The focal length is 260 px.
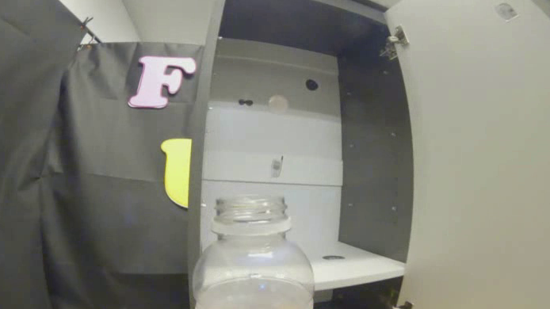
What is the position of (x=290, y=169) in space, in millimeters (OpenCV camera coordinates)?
(38, 41, 623)

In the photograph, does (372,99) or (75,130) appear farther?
(75,130)

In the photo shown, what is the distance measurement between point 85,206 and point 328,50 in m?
1.017

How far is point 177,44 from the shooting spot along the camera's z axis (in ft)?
3.917

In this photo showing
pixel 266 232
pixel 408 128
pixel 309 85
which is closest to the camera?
pixel 266 232

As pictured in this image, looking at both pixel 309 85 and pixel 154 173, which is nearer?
pixel 309 85

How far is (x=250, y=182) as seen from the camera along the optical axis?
1.910 ft

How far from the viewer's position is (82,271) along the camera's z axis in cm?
62.7

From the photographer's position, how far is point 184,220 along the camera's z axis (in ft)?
2.752

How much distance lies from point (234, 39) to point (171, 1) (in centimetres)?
249.0

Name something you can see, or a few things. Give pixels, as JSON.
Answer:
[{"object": "cabinet door", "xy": [503, 184]}]

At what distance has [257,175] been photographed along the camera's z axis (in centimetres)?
59.1

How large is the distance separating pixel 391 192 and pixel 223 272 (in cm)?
44.9

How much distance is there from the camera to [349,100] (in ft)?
2.177

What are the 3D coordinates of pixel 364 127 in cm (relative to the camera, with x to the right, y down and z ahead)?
(21.7, -7.9, 58.6)

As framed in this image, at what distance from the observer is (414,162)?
0.414 metres

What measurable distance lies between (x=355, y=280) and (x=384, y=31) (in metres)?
0.604

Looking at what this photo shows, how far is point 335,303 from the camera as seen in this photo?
1.813 feet
